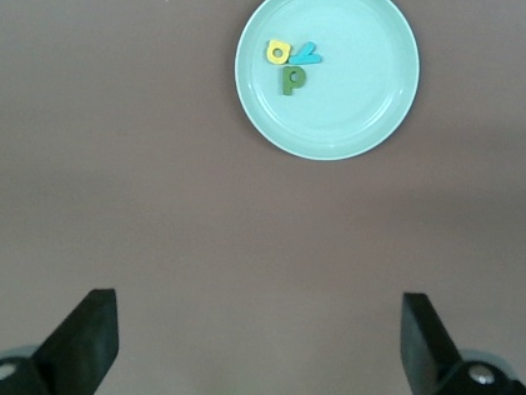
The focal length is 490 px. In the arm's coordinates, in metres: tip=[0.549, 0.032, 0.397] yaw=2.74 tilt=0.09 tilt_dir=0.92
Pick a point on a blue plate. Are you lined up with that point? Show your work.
Blue plate: pixel (340, 106)
Spot straight below the gripper: (290, 109)
Gap right in the picture ~ 0.057 m
Gap up in the picture ~ 0.001 m
Picture right, in the arm's axes = (cos(yaw), sin(yaw)) = (cos(2.74), sin(2.74)) = (-0.920, 0.391)
Picture up, in the arm's axes = (-sin(yaw), cos(yaw)) = (-0.391, -0.920)
Move = gap right * picture right + gap up * picture up = 0.057 * (-0.920, 0.391) + 0.001 * (-0.391, -0.920) = (-0.053, 0.021) m
Goal = tip + move = (0.549, 0.032) + (-0.053, 0.021) = (0.496, 0.053) m
Length of the move = sqrt((-0.053)**2 + 0.021**2) = 0.057 m
Lined up (within 0.02 m)? 0.057 >= 0.02, so no
